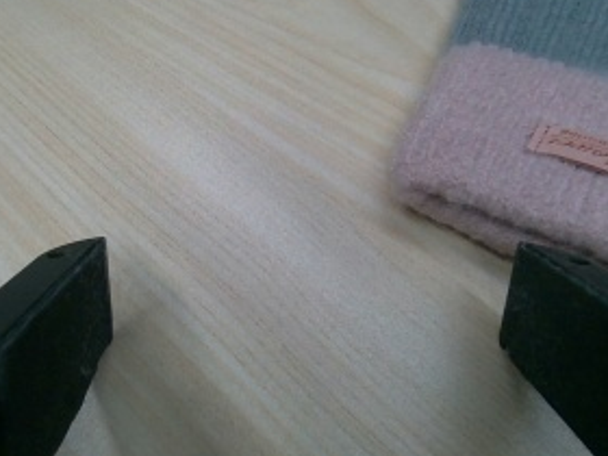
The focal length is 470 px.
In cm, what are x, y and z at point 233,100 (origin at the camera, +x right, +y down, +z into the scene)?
(-2.0, -3.6, 13.2)

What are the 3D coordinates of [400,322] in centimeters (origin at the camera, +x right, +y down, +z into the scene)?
(2.1, 2.0, 10.5)

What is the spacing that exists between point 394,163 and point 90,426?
0.09m

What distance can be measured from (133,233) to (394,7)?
0.11 m

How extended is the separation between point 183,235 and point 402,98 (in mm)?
73

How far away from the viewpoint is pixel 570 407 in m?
0.08

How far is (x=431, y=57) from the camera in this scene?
0.479 feet

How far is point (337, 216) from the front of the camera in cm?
11.6

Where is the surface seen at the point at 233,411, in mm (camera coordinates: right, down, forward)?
(-14, 36, 93)

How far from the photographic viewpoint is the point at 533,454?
94 millimetres

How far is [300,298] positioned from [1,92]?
0.343ft

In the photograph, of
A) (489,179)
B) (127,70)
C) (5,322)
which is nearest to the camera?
(5,322)

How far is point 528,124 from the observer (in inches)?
4.52

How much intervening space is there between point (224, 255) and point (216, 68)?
0.06 m

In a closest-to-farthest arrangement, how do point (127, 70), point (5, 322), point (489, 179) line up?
point (5, 322)
point (489, 179)
point (127, 70)

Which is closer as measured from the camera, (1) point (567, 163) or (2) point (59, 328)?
(2) point (59, 328)

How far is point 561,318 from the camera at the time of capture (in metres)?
0.08

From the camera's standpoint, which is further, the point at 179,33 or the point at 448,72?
the point at 179,33

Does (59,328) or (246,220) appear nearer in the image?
(59,328)

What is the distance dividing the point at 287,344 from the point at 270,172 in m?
0.04

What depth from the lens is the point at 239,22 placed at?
148 mm

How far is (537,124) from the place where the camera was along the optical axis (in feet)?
0.38

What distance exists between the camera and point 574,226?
0.10m
